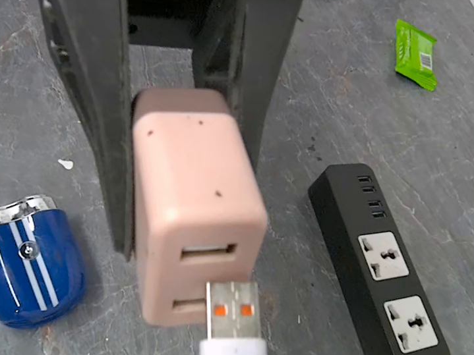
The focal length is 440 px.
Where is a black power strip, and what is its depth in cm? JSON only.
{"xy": [399, 334], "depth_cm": 30.8}
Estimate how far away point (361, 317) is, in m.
0.325
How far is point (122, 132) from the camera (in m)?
0.106
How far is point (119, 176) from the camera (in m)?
0.110
